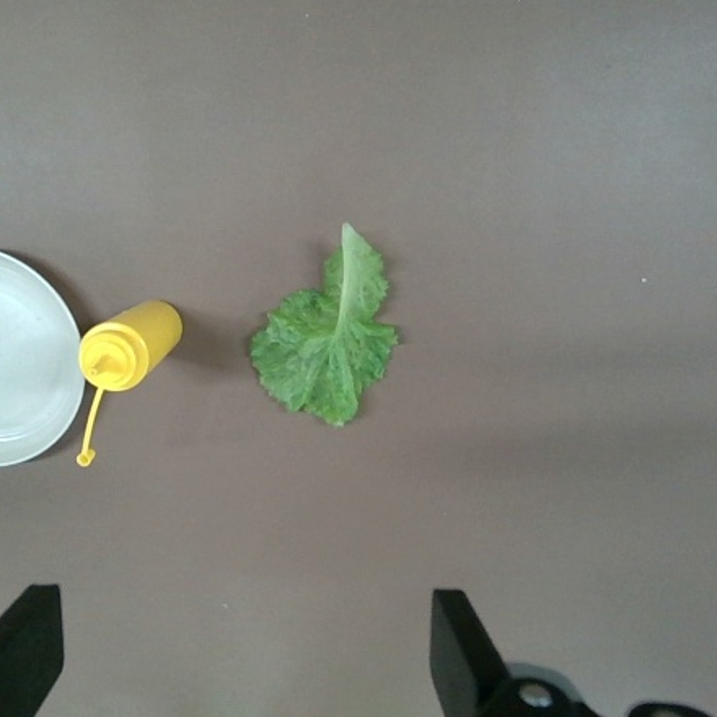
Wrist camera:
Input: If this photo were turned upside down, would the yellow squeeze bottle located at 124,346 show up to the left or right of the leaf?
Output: right
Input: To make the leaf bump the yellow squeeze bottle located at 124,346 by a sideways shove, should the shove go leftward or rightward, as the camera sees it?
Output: leftward
